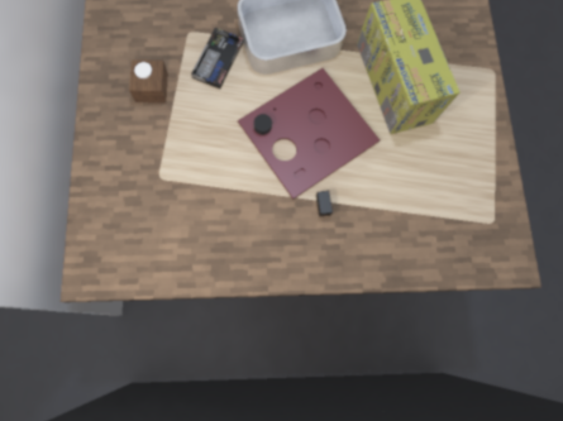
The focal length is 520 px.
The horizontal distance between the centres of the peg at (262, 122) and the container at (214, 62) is 0.18 m.
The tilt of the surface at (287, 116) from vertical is 90°.
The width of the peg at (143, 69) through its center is 0.03 m.
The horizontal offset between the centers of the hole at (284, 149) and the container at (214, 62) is 0.24 m.
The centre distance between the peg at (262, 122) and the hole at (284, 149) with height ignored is 0.06 m.
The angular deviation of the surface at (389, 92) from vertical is 0°.
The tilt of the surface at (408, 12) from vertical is 90°.
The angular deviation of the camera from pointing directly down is 12°.
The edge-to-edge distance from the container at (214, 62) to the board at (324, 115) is 0.08 m.
